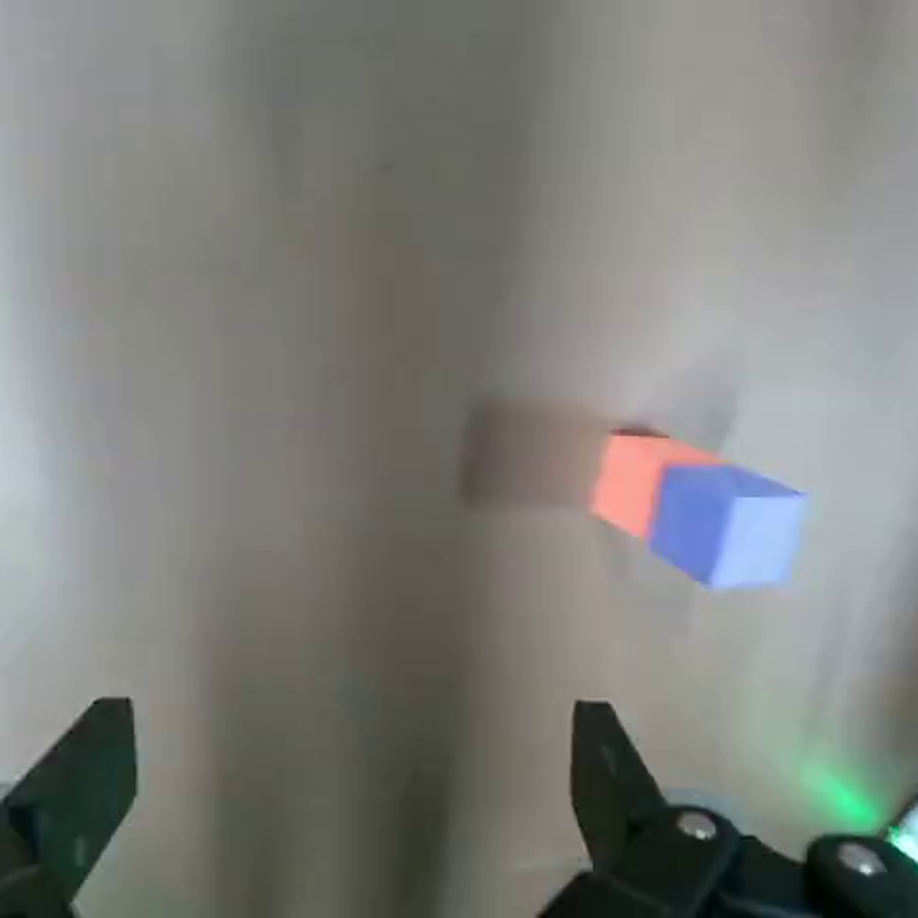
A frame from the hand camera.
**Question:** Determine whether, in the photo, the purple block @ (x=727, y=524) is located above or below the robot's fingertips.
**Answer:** above

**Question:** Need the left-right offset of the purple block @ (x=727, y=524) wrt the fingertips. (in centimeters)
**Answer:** 19.8 cm right

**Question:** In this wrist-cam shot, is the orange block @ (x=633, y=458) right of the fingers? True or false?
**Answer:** true

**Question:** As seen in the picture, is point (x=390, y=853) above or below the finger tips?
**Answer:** below

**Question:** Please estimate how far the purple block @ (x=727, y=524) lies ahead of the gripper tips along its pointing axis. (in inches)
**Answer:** 11.1 in

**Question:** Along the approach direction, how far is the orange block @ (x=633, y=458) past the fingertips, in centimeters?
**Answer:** 36.3 cm

